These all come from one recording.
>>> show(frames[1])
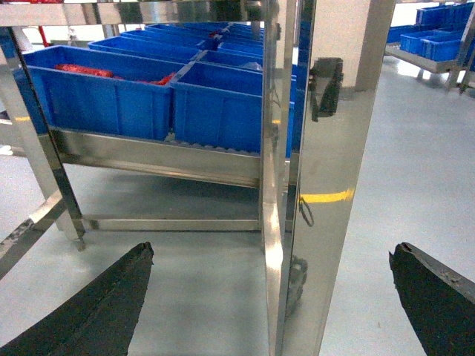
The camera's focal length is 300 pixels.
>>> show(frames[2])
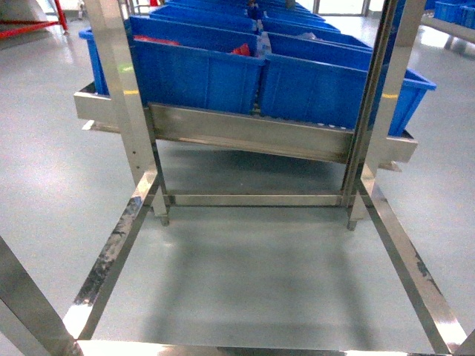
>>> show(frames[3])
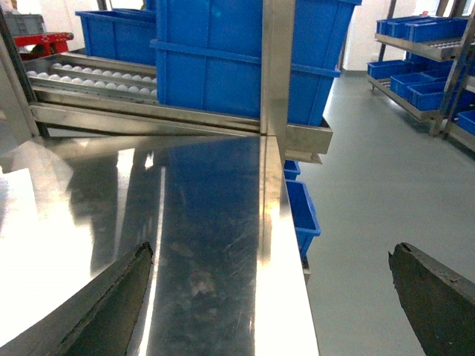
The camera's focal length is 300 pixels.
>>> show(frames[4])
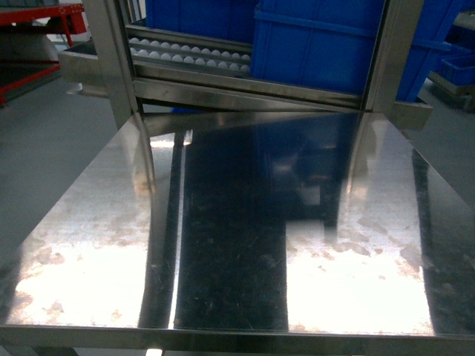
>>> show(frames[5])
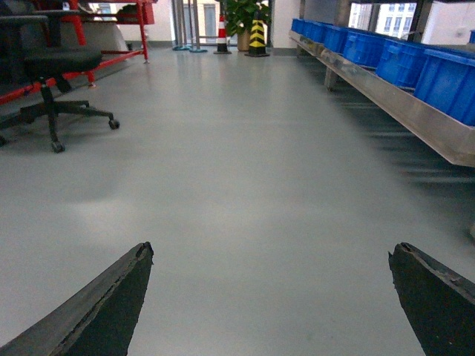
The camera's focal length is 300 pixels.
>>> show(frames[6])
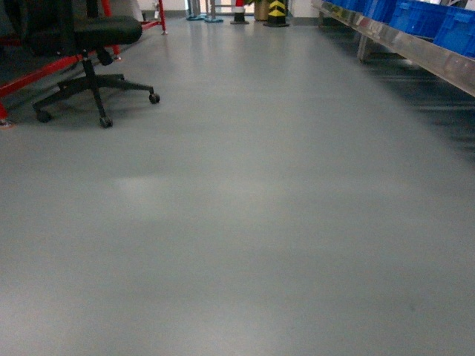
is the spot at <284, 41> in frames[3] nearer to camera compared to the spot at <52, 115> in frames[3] yes
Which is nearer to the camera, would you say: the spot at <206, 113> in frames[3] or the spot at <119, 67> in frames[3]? the spot at <206, 113> in frames[3]
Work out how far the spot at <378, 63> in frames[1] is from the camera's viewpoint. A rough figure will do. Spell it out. sixteen centimetres
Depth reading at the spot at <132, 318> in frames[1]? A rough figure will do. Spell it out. nine centimetres
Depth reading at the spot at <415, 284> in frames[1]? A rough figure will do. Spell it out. nine centimetres
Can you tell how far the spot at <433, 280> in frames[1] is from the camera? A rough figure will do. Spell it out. eight centimetres
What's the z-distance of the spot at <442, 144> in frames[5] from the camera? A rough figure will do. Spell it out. eighty-seven centimetres
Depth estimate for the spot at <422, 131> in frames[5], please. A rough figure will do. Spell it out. ninety-seven centimetres
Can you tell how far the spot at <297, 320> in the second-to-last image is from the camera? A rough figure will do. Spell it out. seventy-one centimetres
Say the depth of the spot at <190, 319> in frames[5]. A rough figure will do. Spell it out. seventy-one centimetres
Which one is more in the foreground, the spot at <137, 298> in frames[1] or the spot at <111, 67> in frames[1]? the spot at <137, 298> in frames[1]
